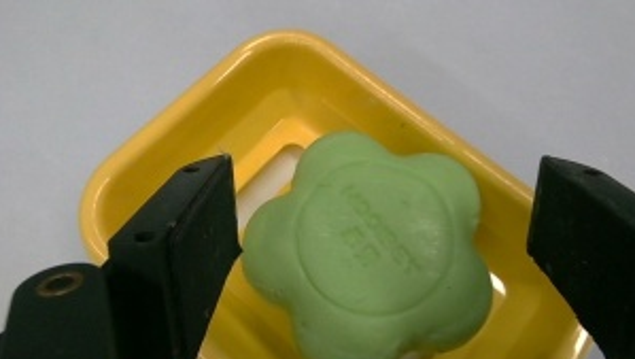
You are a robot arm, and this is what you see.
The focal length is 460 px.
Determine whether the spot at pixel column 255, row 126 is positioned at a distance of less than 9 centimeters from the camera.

No

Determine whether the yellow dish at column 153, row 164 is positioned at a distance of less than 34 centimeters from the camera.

Yes

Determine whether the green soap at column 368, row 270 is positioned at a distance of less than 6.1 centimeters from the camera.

No

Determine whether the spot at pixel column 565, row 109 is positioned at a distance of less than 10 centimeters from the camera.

No

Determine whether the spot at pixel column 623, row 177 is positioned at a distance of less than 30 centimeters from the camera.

Yes

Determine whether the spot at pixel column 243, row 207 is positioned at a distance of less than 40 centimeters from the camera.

Yes

